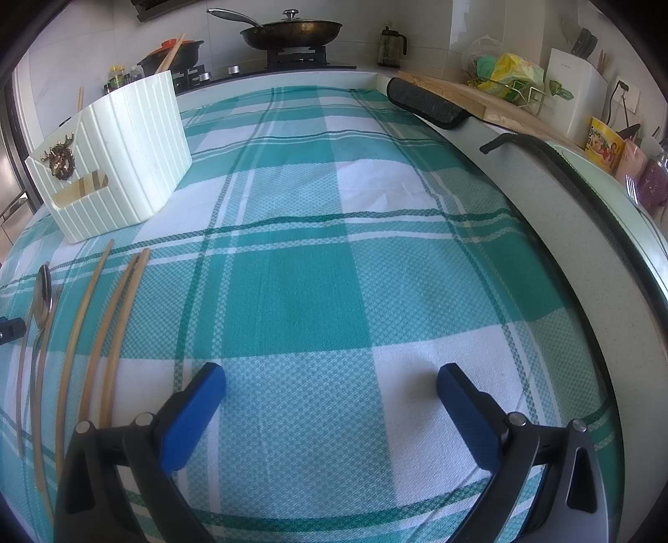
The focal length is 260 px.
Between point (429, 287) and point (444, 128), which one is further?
point (444, 128)

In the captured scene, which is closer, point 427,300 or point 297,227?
point 427,300

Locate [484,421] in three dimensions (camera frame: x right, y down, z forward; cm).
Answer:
(4.8, 4.1, 6.2)

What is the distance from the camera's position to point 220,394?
97mm

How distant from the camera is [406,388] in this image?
105 millimetres

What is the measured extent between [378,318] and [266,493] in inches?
3.82

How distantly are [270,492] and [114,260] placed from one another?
0.202m

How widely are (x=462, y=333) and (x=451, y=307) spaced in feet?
0.054

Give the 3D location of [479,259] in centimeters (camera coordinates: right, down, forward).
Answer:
(10.1, -2.0, 15.2)

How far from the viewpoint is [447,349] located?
0.115 metres

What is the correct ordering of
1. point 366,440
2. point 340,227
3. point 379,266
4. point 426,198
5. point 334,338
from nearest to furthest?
1. point 366,440
2. point 334,338
3. point 379,266
4. point 340,227
5. point 426,198

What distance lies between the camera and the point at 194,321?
12.5 cm

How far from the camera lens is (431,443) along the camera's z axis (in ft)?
0.291

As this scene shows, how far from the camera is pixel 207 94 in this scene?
0.420 metres

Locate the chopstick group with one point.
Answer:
[99,334]

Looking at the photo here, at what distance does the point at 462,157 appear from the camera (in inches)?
9.35

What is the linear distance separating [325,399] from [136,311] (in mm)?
127

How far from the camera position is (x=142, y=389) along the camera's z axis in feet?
0.327
